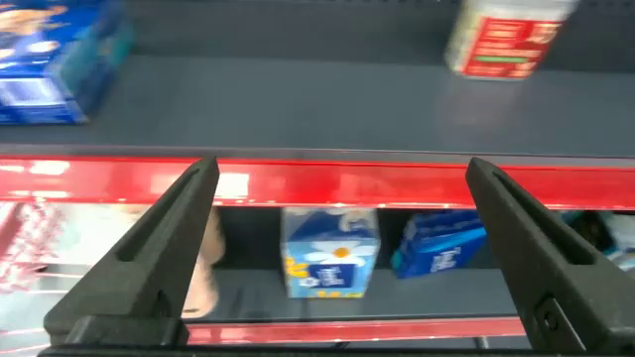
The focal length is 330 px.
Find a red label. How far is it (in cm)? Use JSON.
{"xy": [510, 48], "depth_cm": 29.7}
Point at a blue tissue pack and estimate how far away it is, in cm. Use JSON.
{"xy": [444, 234], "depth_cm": 49.4}
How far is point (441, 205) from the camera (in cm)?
26.2
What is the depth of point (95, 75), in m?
0.274
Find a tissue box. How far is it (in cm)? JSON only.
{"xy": [329, 234], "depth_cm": 43.4}
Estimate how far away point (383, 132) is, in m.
0.262
